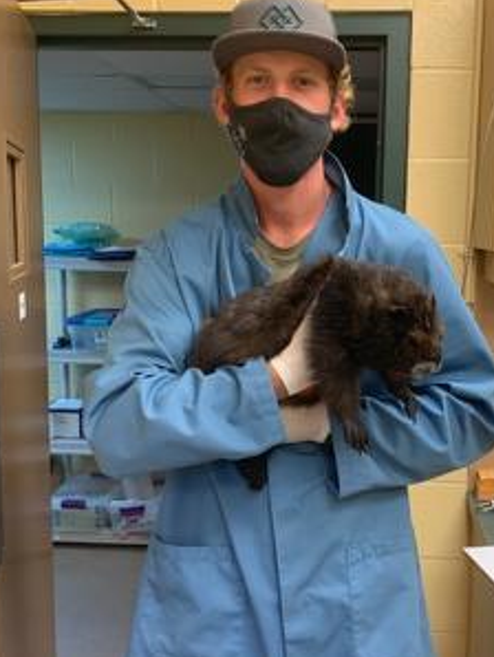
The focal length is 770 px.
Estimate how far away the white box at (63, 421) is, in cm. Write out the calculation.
Edges: (65, 398), (65, 439)
True span ~ 21.0 cm
Apparent span = 439 - 398 = 41 px
Depth = focal length * true span / apparent span = 770 * 21.0 / 41 = 394.4 cm
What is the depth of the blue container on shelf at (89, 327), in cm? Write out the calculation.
Edges: (66, 319), (116, 318)
True span ~ 26.5 cm
Apparent span = sqrt((116 - 66)**2 + (319 - 318)**2) = 50 px
Depth = focal length * true span / apparent span = 770 * 26.5 / 50 = 408.1 cm
